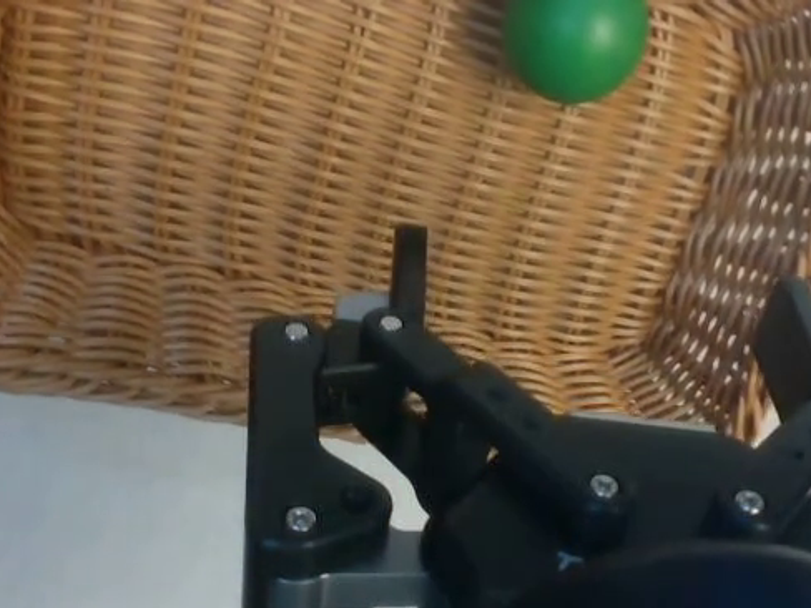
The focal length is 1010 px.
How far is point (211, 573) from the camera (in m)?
0.440
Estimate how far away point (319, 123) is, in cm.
33.6
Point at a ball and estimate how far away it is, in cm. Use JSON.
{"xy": [575, 45], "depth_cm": 29.9}
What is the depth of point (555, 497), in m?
0.140
